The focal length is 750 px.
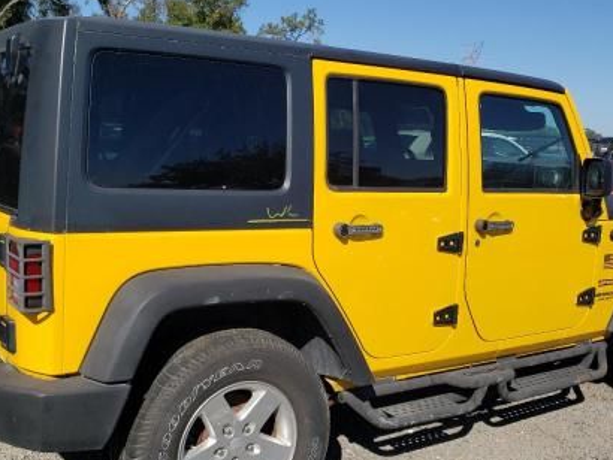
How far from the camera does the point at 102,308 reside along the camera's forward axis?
2.66m

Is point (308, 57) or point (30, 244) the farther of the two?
point (308, 57)

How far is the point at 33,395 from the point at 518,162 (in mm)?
2619

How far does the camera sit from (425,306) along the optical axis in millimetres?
3483

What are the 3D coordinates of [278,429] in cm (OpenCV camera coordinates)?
(-12, 83, 307)

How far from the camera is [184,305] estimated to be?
269 centimetres

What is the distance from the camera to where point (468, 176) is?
3.63 metres

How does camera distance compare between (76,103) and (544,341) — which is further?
(544,341)

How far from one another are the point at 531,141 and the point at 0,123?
2615mm

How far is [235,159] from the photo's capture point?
9.85ft

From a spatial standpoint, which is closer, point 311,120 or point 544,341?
point 311,120

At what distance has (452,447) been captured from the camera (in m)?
4.04

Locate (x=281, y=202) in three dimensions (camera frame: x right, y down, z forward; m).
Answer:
(-0.10, -0.11, 3.05)

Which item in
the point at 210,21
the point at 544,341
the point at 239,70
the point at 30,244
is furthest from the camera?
the point at 210,21

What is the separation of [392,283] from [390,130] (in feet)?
2.30

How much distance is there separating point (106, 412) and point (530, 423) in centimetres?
282

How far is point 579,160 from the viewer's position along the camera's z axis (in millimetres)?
4210

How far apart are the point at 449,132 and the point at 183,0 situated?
2769 cm

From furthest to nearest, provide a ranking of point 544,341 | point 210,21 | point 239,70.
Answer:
point 210,21 > point 544,341 > point 239,70

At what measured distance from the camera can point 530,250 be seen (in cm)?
388

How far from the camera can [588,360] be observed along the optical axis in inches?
170

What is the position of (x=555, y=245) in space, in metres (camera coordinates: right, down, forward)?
(1.33, 0.09, 4.00)

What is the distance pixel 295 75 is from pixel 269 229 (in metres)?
0.65
